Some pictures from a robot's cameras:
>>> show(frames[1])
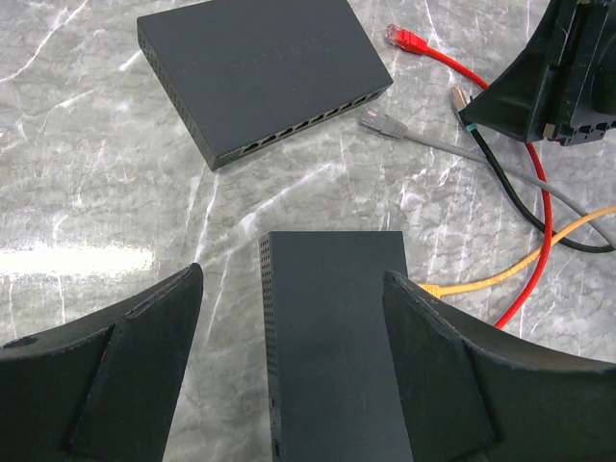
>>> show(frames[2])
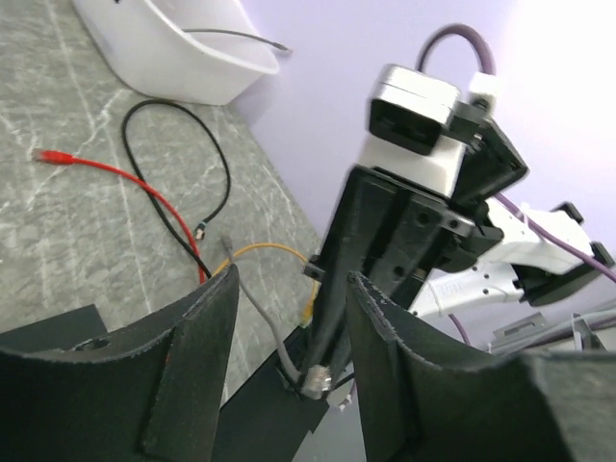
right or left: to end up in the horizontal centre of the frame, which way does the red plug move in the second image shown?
right
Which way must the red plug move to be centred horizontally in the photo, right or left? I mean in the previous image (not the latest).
left
